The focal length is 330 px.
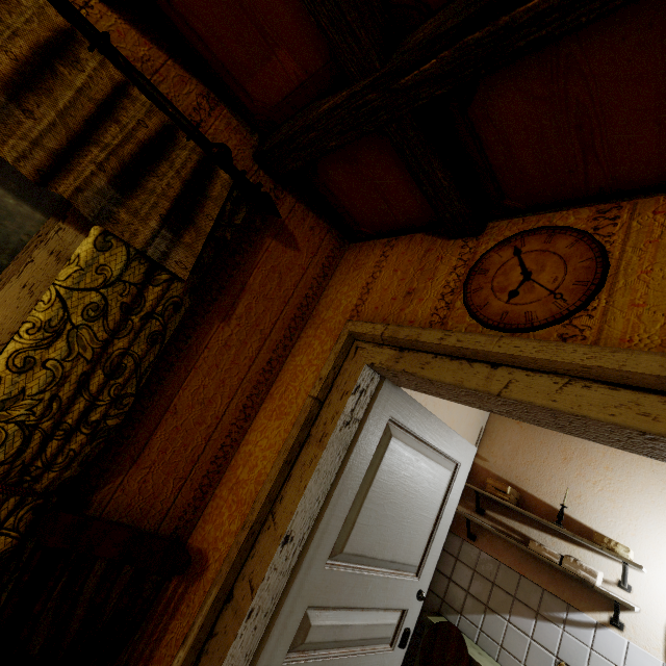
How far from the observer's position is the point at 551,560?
255 centimetres

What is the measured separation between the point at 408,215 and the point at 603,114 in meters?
0.85

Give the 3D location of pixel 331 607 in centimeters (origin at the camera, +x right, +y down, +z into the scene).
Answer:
(-1, 121, 147)

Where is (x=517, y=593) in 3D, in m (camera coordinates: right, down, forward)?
(1.54, 2.18, 2.78)

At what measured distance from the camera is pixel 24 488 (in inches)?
45.5

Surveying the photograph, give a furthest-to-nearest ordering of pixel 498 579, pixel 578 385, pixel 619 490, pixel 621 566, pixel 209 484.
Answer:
pixel 498 579 > pixel 619 490 > pixel 621 566 > pixel 209 484 > pixel 578 385

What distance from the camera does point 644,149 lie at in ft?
3.24

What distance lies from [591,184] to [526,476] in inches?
115

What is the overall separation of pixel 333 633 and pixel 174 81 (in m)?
2.51

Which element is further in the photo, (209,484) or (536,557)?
(536,557)

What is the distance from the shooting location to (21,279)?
1.18 meters

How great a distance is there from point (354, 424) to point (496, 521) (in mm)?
2585

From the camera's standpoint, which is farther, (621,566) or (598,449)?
(598,449)

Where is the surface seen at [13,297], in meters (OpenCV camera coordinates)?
(-1.13, -0.13, 1.17)

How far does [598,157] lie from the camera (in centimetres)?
106

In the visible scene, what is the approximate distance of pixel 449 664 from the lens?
2.57 metres

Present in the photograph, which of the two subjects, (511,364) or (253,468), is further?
(253,468)

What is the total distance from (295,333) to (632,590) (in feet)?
10.0

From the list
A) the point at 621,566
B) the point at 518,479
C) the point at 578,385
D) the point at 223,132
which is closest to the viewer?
the point at 578,385

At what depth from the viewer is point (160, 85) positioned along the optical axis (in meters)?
1.40

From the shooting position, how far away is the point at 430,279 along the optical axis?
1.51 m

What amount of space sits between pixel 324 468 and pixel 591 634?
2709mm

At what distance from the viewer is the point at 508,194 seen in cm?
133
